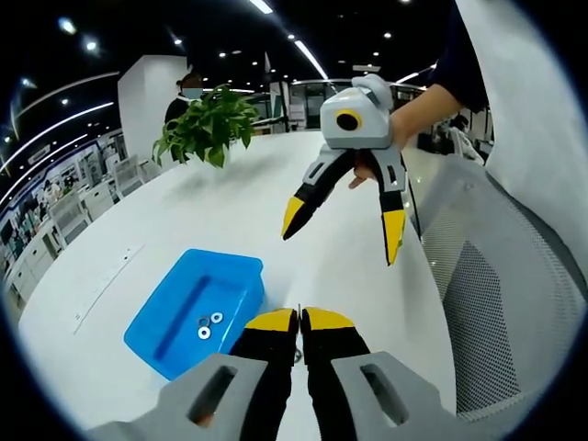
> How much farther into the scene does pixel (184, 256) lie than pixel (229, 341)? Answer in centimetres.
8.5
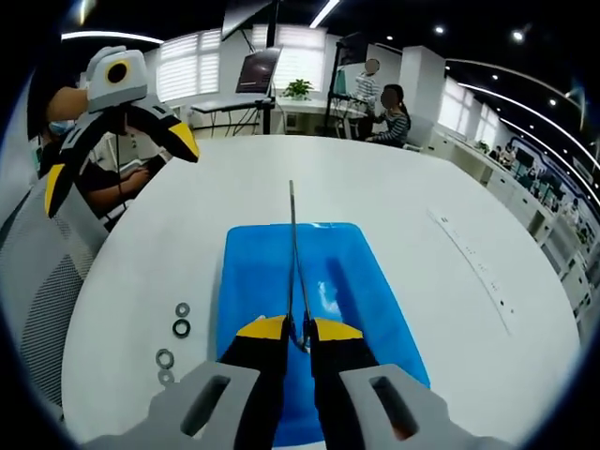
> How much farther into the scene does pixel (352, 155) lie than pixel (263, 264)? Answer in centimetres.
33.5
